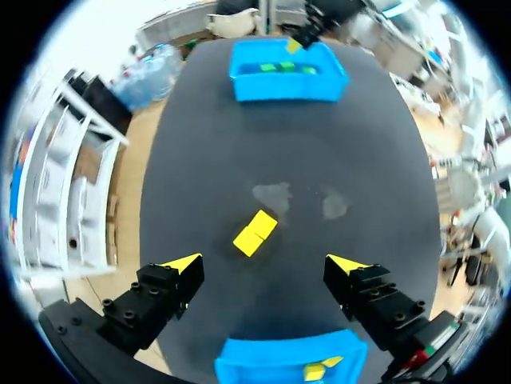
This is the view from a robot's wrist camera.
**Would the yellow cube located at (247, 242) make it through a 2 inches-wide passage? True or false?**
true

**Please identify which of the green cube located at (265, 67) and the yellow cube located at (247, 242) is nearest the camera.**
the yellow cube

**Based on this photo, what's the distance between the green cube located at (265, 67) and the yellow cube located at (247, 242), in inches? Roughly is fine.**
roughly 14 inches

